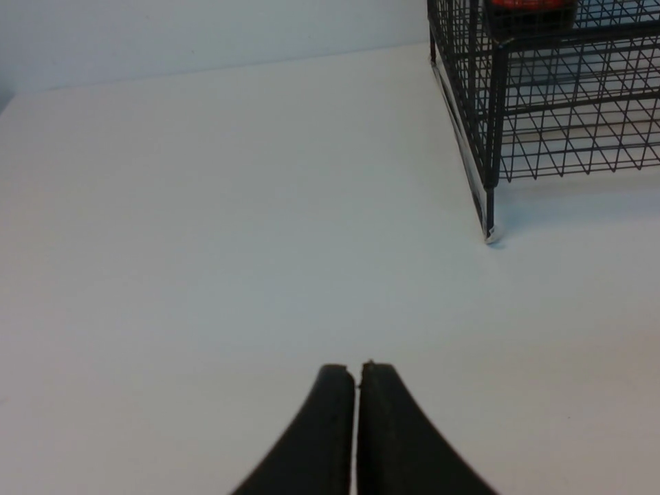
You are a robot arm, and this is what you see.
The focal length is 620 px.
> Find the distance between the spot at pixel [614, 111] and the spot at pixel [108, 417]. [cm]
37.4
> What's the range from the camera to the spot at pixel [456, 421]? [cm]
27.2
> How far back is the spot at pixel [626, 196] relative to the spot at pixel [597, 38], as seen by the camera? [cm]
9.1
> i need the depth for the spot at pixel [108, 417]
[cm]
29.6
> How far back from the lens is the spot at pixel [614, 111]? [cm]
43.0
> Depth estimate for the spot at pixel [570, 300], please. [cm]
31.6
